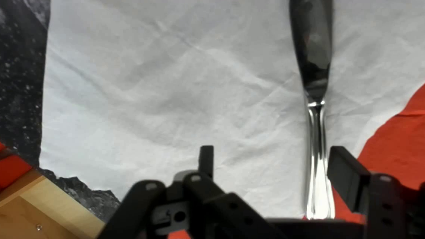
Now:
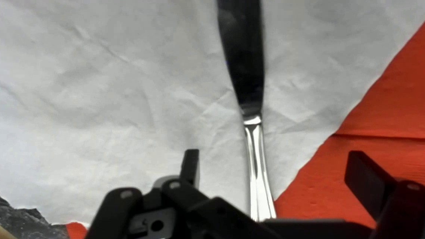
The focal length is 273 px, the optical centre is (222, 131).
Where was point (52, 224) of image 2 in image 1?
hidden
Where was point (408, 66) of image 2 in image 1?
out of view
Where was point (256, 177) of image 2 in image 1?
[316, 159]
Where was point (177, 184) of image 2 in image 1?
on the gripper
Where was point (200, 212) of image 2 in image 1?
on the gripper
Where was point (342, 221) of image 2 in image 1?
on the gripper
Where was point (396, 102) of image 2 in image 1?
out of view
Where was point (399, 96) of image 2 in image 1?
out of view
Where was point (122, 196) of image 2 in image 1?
on the gripper
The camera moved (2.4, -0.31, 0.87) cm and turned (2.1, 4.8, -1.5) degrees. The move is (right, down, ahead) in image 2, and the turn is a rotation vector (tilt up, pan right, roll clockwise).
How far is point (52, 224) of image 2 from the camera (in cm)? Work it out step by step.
Match in image 1: hidden, so can't triangulate
Estimated depth: about 19.4 cm
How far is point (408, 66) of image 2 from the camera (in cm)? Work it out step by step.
Match in image 1: out of view, so can't triangulate
Estimated depth: about 14.0 cm
